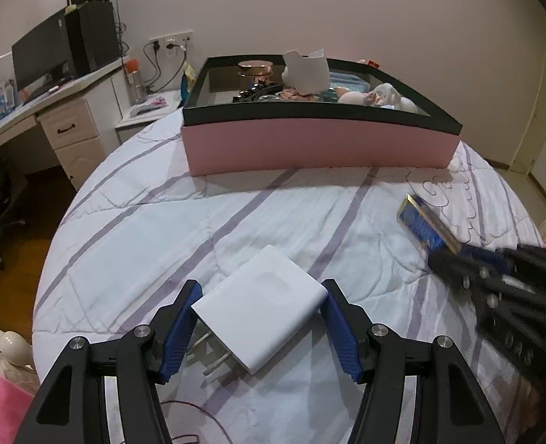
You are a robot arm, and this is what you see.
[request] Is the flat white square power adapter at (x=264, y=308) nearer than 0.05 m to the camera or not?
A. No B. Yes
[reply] A
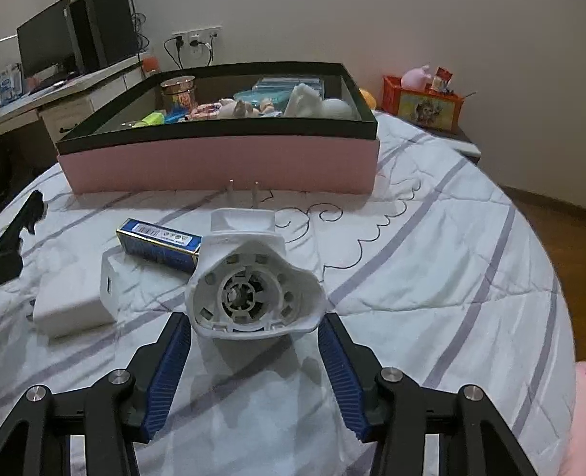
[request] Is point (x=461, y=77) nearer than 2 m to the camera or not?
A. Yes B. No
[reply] A
